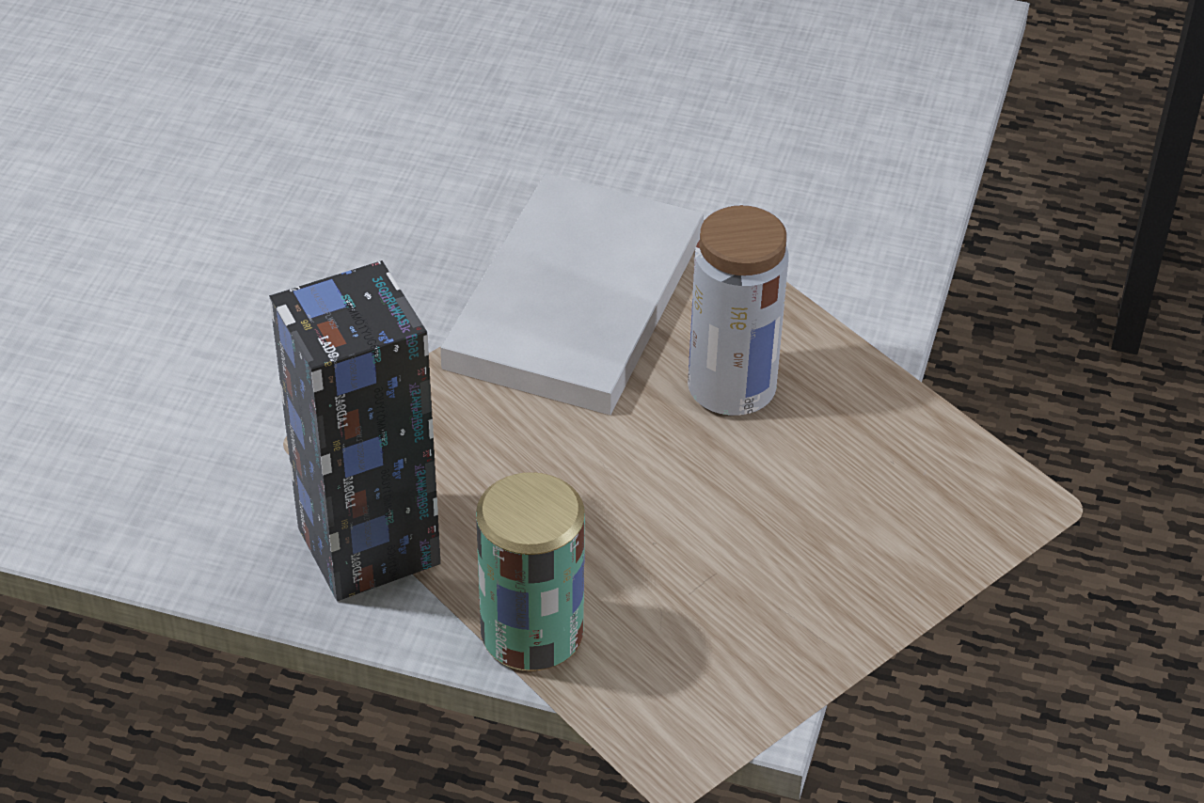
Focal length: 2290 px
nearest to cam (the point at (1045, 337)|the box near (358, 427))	box near (358, 427)
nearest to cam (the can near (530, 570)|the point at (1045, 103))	can near (530, 570)
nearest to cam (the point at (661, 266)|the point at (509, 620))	point at (509, 620)
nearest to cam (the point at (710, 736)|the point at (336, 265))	point at (710, 736)
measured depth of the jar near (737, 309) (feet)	5.0
